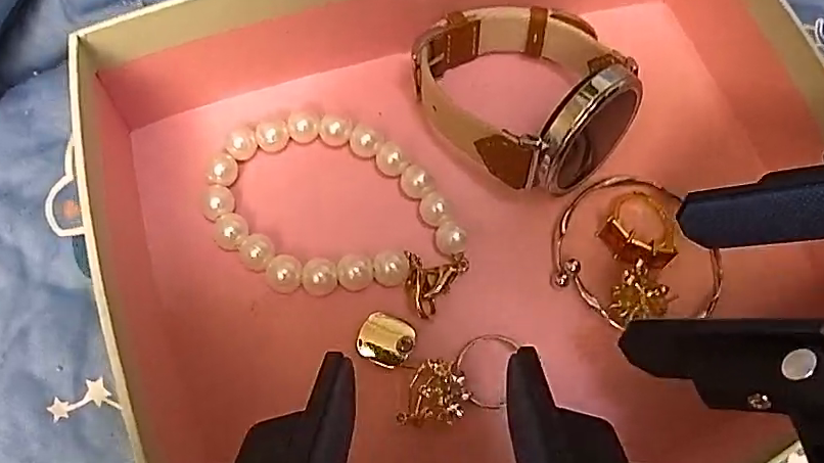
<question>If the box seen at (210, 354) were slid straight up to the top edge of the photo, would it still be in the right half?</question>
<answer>No.</answer>
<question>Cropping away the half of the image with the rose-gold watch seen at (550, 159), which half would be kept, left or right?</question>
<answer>Left.</answer>
